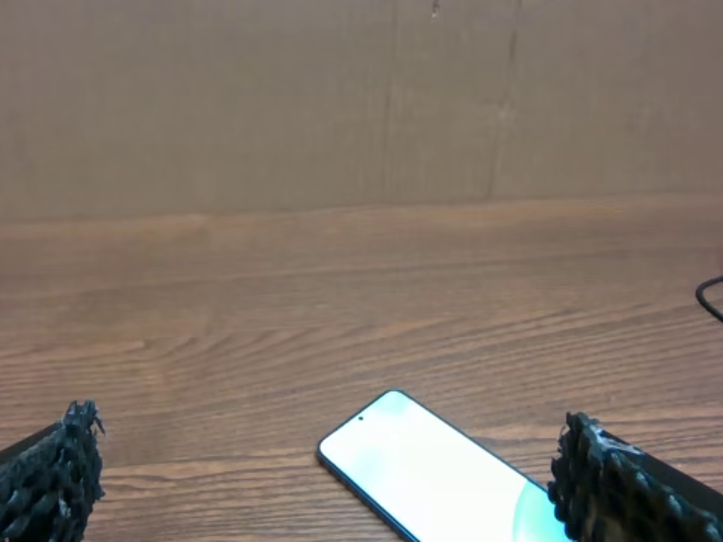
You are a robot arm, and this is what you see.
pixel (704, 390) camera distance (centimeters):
35.9
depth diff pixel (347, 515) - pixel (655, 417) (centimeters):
-7.2
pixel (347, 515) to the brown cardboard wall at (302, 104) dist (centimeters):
44.7
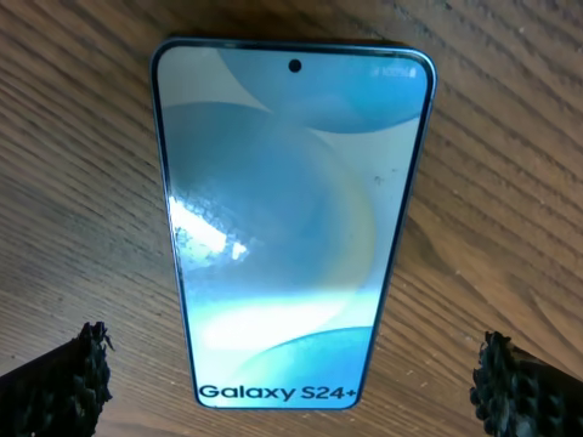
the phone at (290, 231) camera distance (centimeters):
12.9
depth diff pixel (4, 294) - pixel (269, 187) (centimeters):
3.0
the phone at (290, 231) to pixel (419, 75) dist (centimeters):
6.0
